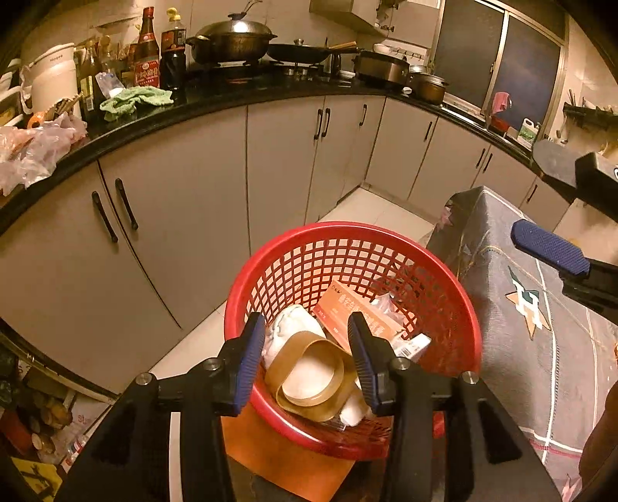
Prompt: Could you check which is nearer to the camera, the spot at pixel (x=419, y=428) or the spot at pixel (x=262, y=79)?
Response: spot at pixel (x=419, y=428)

Prompt: Which of these is closer to the viewer: the spot at pixel (x=181, y=233) or the spot at pixel (x=396, y=235)?
Response: spot at pixel (x=396, y=235)

Prompt: depth from camera for the spot at pixel (x=259, y=335)
(in mm) No need to be exact.
Response: 109

